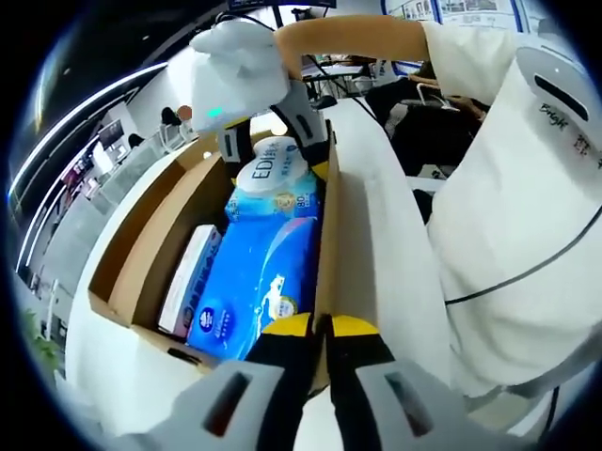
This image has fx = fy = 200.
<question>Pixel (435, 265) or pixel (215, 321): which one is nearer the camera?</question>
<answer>Pixel (215, 321).</answer>
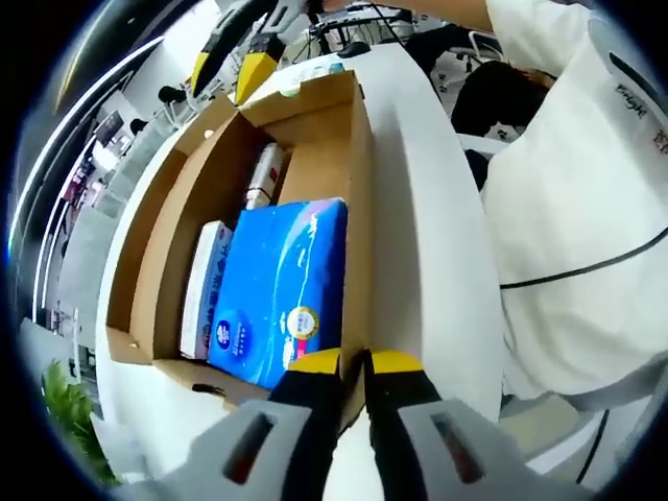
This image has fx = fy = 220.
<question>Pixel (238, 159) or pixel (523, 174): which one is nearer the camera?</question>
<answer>Pixel (523, 174).</answer>
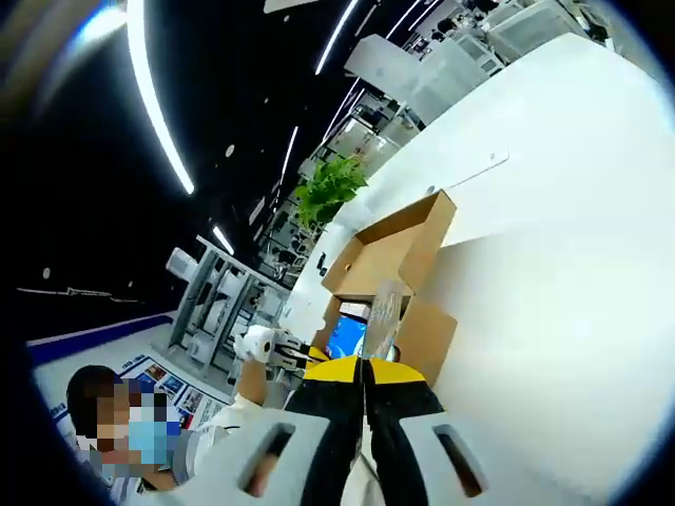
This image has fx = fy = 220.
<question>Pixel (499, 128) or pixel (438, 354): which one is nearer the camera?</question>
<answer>Pixel (438, 354).</answer>
